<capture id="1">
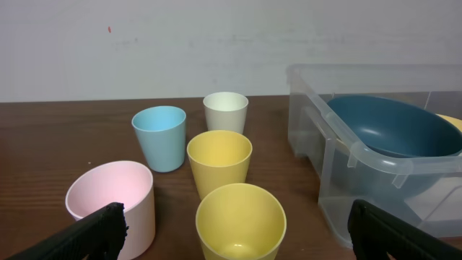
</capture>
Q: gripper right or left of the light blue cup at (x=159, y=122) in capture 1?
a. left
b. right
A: b
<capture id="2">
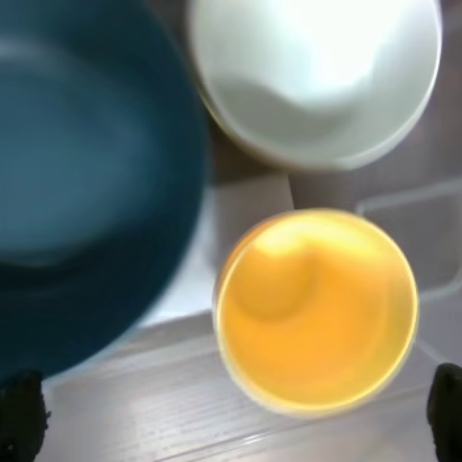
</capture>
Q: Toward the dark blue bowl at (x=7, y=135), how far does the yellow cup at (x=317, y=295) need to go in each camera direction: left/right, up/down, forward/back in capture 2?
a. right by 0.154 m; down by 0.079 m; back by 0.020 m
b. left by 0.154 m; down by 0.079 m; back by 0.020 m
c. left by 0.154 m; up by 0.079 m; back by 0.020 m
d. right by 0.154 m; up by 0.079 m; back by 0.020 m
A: c
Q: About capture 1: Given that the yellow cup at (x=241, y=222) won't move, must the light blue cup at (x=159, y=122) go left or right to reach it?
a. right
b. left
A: a
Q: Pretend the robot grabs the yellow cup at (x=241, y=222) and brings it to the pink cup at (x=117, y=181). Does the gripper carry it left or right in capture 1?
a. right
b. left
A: b
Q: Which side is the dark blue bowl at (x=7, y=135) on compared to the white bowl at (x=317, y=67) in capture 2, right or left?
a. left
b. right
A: a
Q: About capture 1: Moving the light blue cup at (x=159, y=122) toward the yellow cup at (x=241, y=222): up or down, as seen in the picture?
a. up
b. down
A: b
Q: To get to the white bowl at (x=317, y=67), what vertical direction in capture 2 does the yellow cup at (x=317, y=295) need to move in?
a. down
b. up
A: b
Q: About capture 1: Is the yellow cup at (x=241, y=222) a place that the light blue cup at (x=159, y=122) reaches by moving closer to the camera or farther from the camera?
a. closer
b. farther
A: a
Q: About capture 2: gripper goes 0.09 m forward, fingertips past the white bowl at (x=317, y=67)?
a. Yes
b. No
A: b
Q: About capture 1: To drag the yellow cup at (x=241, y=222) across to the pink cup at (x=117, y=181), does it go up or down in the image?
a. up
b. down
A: a
